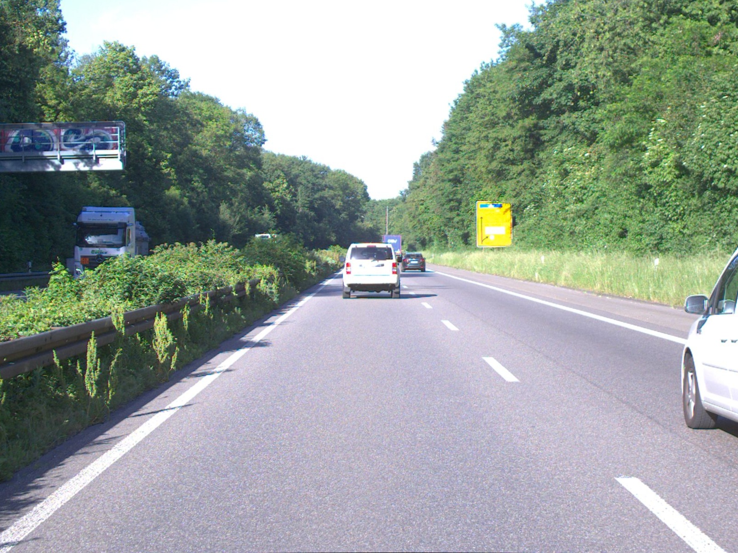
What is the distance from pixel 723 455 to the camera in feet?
38.4

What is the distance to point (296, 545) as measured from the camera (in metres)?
8.24

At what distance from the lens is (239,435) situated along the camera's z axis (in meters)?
12.8

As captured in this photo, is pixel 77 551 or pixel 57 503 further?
pixel 57 503

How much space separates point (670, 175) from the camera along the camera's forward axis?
5914cm

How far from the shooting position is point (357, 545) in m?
8.27

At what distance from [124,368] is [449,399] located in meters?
3.25

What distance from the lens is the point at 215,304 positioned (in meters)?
26.1

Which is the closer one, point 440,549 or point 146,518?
point 440,549

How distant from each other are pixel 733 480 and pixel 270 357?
39.4 ft

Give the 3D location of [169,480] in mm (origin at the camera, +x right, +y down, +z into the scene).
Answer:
(-1294, 1319, 10283)

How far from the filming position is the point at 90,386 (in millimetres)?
14371

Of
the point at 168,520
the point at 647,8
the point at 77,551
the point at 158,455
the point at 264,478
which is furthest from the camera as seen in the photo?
the point at 647,8

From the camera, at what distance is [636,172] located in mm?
73102

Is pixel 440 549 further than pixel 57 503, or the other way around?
pixel 57 503

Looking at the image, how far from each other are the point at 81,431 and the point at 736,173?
39093mm

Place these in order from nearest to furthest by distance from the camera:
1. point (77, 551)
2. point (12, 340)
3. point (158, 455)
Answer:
point (77, 551) < point (158, 455) < point (12, 340)

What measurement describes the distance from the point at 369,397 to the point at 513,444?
157 inches

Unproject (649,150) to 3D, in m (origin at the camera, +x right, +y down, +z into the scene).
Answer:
(10.96, -4.92, 61.66)

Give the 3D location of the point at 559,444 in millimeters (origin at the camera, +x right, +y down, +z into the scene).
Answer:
(1491, 1310, 12349)

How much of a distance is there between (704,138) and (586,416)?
126 ft

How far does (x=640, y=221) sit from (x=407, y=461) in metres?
62.2

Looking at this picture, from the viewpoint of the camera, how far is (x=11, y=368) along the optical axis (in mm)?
12531
